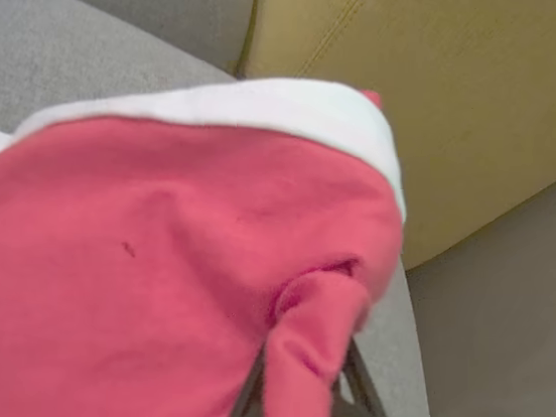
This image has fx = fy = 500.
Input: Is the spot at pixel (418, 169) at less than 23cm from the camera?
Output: No.
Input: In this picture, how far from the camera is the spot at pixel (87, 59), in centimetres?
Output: 27.2cm.
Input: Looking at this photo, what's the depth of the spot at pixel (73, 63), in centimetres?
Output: 26.3cm.
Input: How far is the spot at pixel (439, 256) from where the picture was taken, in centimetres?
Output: 60.3cm.
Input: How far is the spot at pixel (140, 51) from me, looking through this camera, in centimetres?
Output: 30.3cm.
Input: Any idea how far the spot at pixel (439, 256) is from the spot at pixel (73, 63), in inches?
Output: 18.5in.
